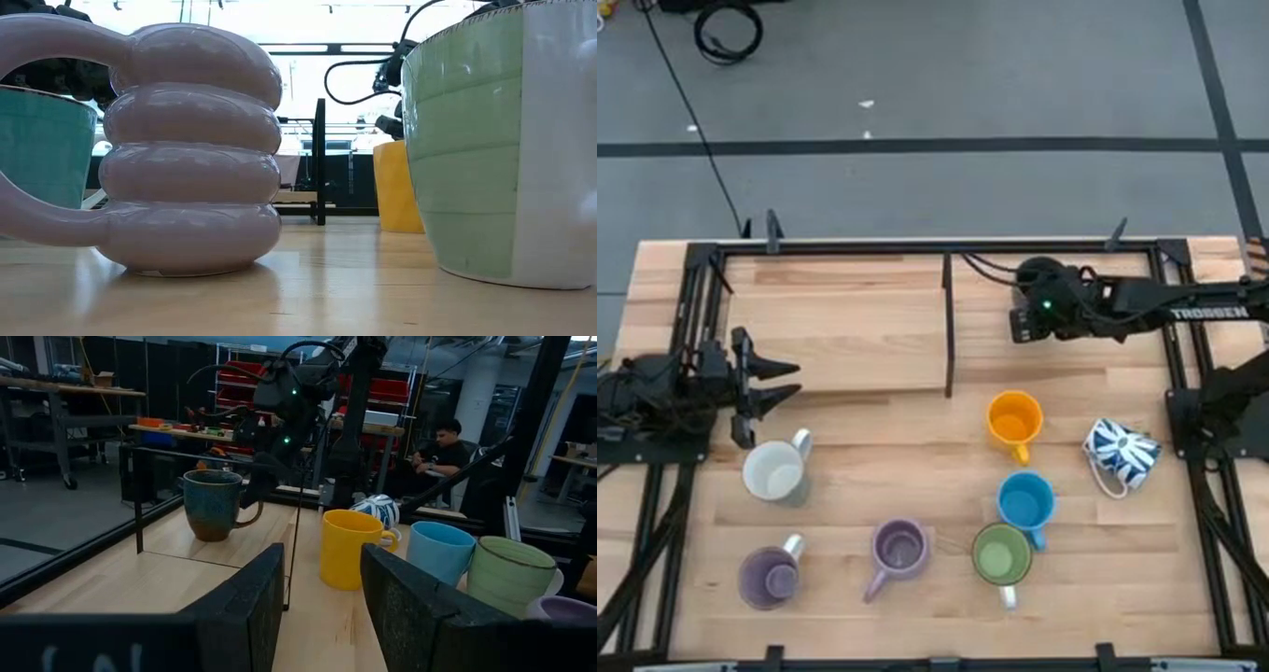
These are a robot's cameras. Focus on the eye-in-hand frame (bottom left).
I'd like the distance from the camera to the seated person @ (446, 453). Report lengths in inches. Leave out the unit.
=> 102.2
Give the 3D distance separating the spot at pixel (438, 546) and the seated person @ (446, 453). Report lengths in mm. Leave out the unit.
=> 2481
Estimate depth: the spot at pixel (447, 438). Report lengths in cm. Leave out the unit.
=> 260.9
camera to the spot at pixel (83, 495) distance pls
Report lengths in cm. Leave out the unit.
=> 330.7
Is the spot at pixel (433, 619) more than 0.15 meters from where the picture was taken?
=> No
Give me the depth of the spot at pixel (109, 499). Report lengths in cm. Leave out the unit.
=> 328.6
